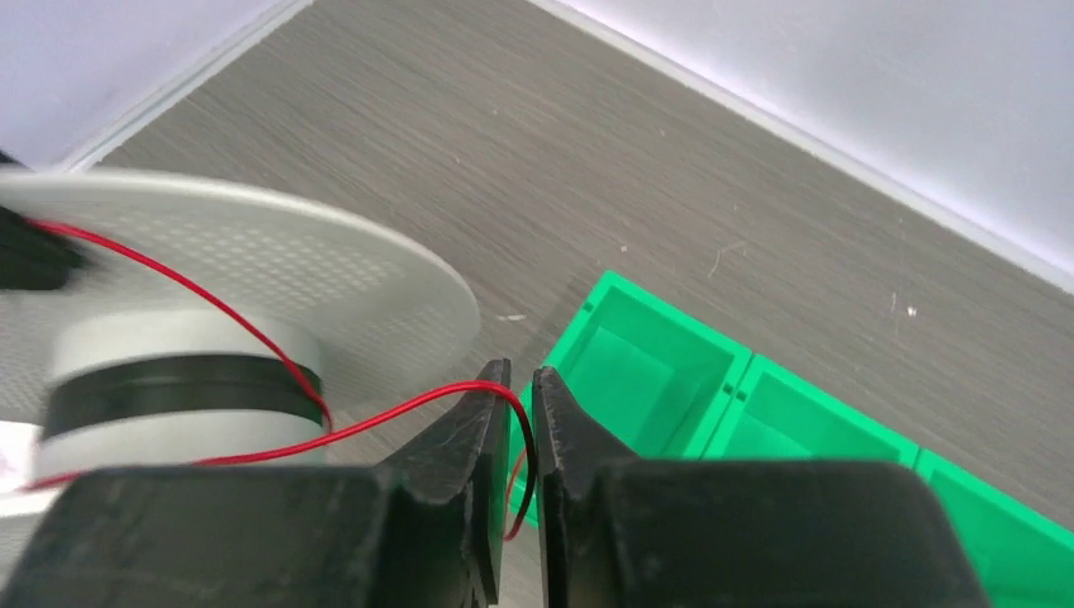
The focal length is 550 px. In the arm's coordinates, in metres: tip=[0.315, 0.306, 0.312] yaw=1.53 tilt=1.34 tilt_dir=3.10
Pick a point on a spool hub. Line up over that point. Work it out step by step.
Spool hub: pixel (177, 380)
Where the gripper would land: (519, 509)
Gap right in the image: about -0.093 m
Gap up in the image: about -0.002 m
Image right, in the arm's axes = (cos(yaw), sin(yaw)) = (cos(1.53), sin(1.53)) = (0.041, 0.999)
Image up, in the arm's axes = (-sin(yaw), cos(yaw)) = (-0.999, 0.041)
Move = gap right * image right + gap up * image up = -0.093 * (0.041, 0.999) + (-0.002) * (-0.999, 0.041) = (-0.002, -0.093) m
Goal = tip + move = (0.315, 0.306) + (-0.002, -0.093) = (0.313, 0.213) m
Distance to move = sqrt((-0.002)^2 + (-0.093)^2) = 0.093 m
Lined up already (within 0.02 m)? 0.093 >= 0.02, so no
